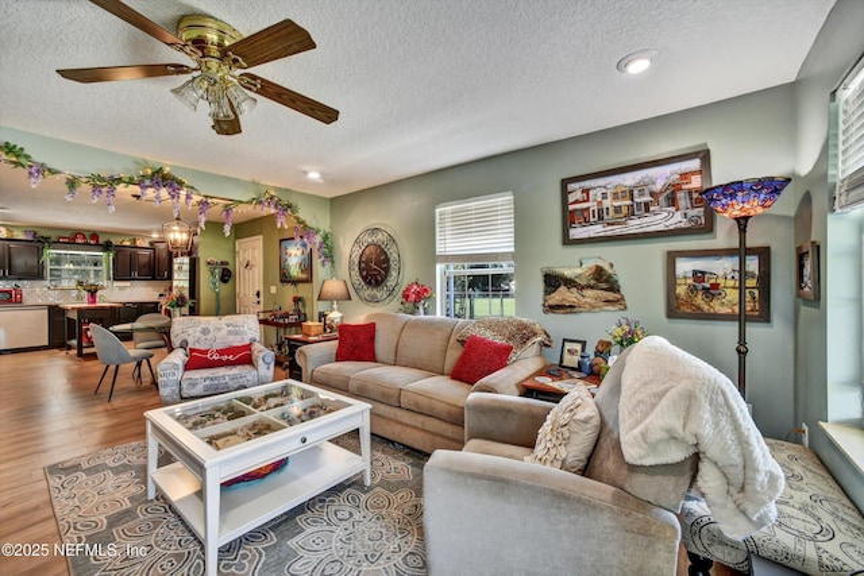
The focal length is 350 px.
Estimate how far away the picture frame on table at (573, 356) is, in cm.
279.5
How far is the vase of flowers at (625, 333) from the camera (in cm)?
239.7
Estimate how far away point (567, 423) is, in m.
1.294
